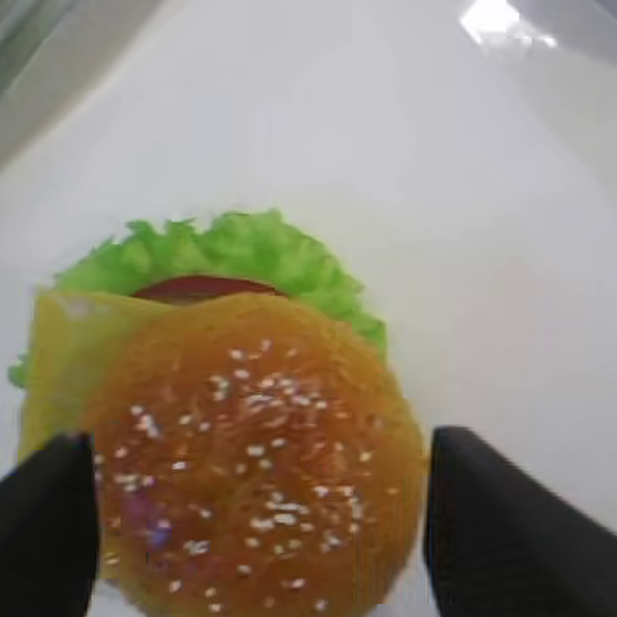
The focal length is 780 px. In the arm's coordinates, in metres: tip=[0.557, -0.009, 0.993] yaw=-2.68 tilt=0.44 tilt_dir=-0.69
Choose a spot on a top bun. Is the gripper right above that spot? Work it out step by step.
Top bun: pixel (261, 460)
Going straight down, the gripper lands at: (300, 465)
Offset right in the picture: about -0.009 m
Offset up in the picture: about 0.001 m
Picture right, in the arm's axes = (cos(yaw), sin(yaw)) = (cos(-2.68), sin(-2.68)) = (-0.895, -0.445)
Picture up, in the arm's axes = (-sin(yaw), cos(yaw)) = (0.445, -0.895)
Move = offset right * picture right + offset up * picture up = -0.009 * (-0.895, -0.445) + 0.001 * (0.445, -0.895) = (0.008, 0.003) m
Goal = tip + move = (0.557, -0.009) + (0.008, 0.003) = (0.565, -0.006) m
Distance to move = sqrt(0.008^2 + 0.003^2) = 0.009 m
Lined up (within 0.02 m)? 0.009 < 0.02, so yes
